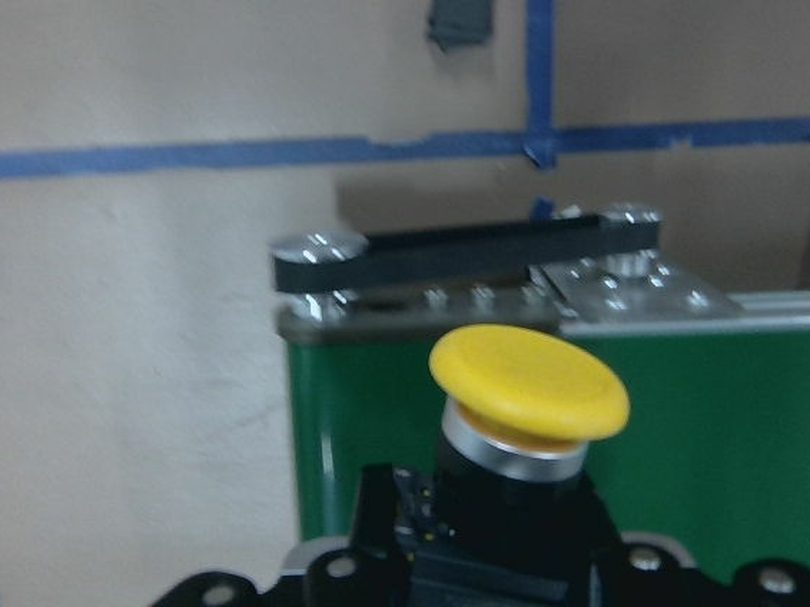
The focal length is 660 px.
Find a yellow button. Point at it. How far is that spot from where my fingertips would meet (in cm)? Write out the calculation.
Where the fingertips would meet: pixel (470, 504), depth ≈ 16.0 cm
Yellow button: pixel (524, 381), depth ≈ 13.8 cm
Forward = object depth - fingertip depth = 13.8 - 16.0 = -2.2 cm
Right of the fingertips ≈ 0.9 cm
Down from the fingertips ≈ -3.4 cm
Distance = √(forward² + right² + down²) = √((-2.2)² + 0.9² + (-3.4)²) = 4.1 cm
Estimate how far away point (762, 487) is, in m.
0.204
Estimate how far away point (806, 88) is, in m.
0.244
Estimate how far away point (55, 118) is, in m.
0.236
